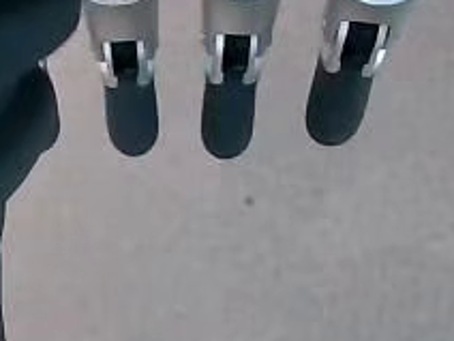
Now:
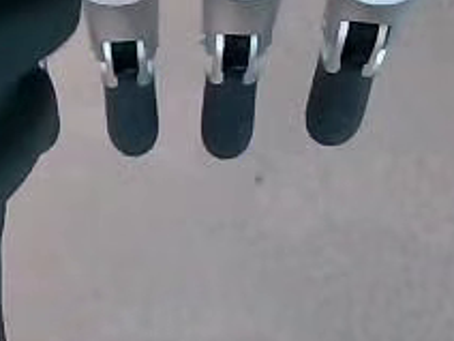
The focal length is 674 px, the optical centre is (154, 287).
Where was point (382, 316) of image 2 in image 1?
[392, 334]
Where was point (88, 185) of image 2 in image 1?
[79, 225]
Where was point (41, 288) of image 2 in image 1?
[37, 333]
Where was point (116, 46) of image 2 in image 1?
on the gripper
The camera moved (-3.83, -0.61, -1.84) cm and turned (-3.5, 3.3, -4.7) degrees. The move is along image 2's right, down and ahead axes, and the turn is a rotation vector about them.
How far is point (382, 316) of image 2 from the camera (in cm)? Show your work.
In image 1: (392, 334)
Lens distortion: small
Without the rotation = (392, 334) rotated by (3.5, -3.3, 4.7) degrees = (346, 310)
Parallax in x = 346 - 382 = -36 px
Pixels from centre = 346 - 154 = 192 px
Depth = (focal length · move right - pixels from centre · move ahead) / parallax = (674 · (-3.83) - 192 · (-1.84)) / (-36) = (-2581.42 - (-353.28)) / (-36) = -2228.14 / (-36) = 61.9 cm
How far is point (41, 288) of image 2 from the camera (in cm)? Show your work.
In image 1: (37, 333)
Lens distortion: small
Without the rotation = (37, 333) rotated by (3.5, -3.3, 4.7) degrees = (-5, 281)
Parallax in x = -5 - 41 = -46 px
Pixels from centre = -5 - 154 = -159 px
Depth = (focal length · move right - pixels from centre · move ahead) / parallax = (674 · (-3.83) - (-159) · (-1.84)) / (-46) = (-2581.42 - 292.56) / (-46) = -2873.98 / (-46) = 62.5 cm
